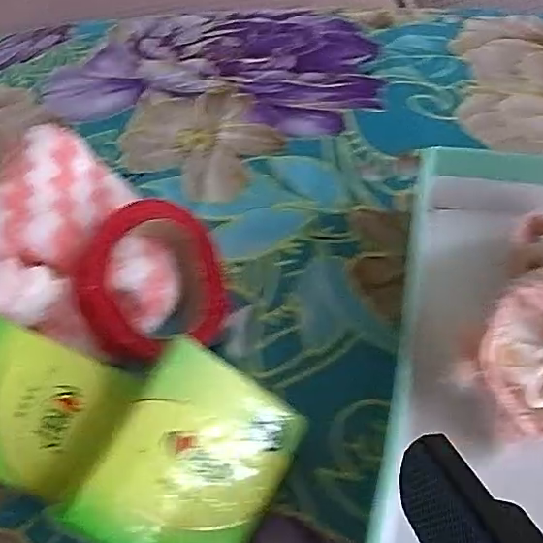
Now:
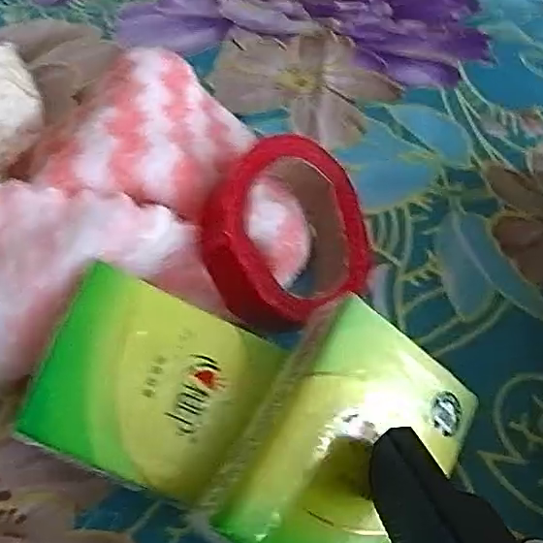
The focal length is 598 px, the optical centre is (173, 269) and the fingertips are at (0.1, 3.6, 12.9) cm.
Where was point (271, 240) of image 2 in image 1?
[137, 290]
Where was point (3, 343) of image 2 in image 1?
out of view
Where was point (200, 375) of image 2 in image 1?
[62, 401]
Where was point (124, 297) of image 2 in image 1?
[4, 341]
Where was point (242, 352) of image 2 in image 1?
[101, 382]
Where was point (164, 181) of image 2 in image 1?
[47, 244]
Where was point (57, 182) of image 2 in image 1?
out of view
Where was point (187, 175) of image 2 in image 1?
[67, 237]
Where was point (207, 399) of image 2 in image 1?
[68, 420]
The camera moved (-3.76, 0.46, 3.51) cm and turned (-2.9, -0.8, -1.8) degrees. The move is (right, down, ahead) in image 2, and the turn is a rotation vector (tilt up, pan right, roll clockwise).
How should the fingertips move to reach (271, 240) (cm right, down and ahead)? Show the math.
Same point in image 1: (137, 290)
Lens distortion: small
Corrected for the turn = (137, 290) rotated by (2.9, 0.8, 1.8) degrees = (145, 259)
Shift in x = 145 - 271 = -126 px
Pixels from centre = 145 - 173 = -28 px
Depth = (focal length × move right - pixels from centre × move ahead) / shift = (598 × (-3.76) - (-28) × 3.51) / (-126) = (-2248.48 - (-98.28)) / (-126) = -2150.2 / (-126) = 17.1 cm
Right of the camera = (x - centre x) × depth / focal length = (271 - 173) × 17.1 / 598 = 2.8 cm
Down from the camera = (y - centre y) × depth / focal length = (240 - 269) × 17.1 / 598 = -0.8 cm
Offset = (right, down, depth) - fingertips = (2.8, -0.8, 17.1) - (0.1, 3.6, 12.9) = (2.7, -4.4, 4.2) cm
Between the fingers? no
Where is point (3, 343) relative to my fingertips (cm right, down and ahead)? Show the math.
Same point in image 1: out of view, so can't triangulate
Estimated depth ≈ 14.4 cm
Right of the camera = (x - centre x) × depth / focal length = (3 - 173) × 14.4 / 598 = -4.1 cm
Down from the camera = (y - centre y) × depth / focal length = (343 - 269) × 14.4 / 598 = 1.8 cm
Offset = (right, down, depth) - fingertips = (-4.1, 1.8, 14.4) - (0.1, 3.6, 12.9) = (-4.2, -1.8, 1.5) cm
Between the fingers? no
